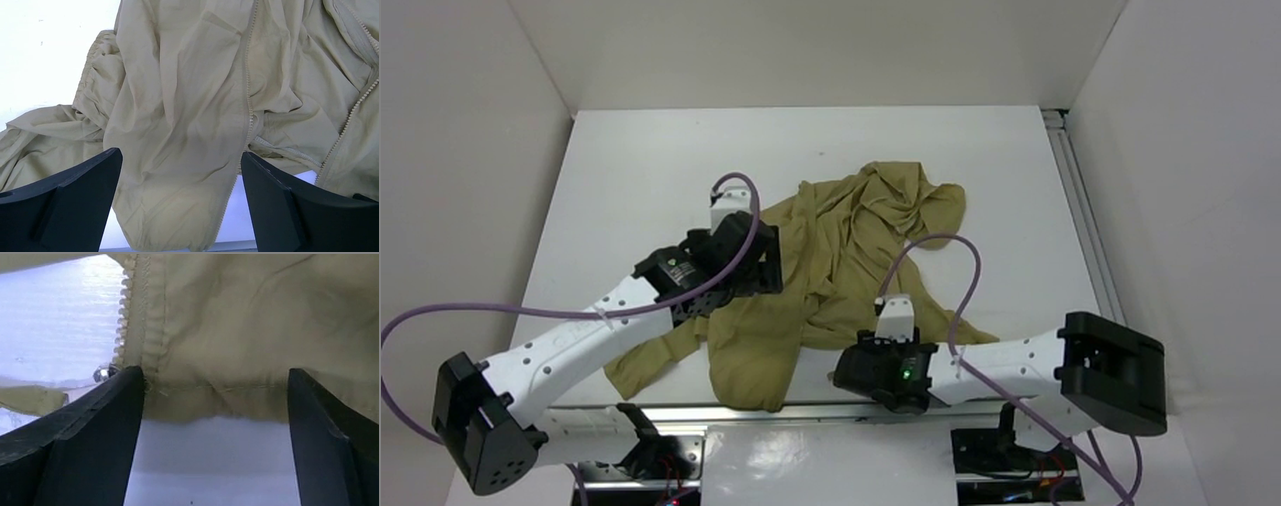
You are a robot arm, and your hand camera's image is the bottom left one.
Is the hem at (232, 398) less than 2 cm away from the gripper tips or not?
yes
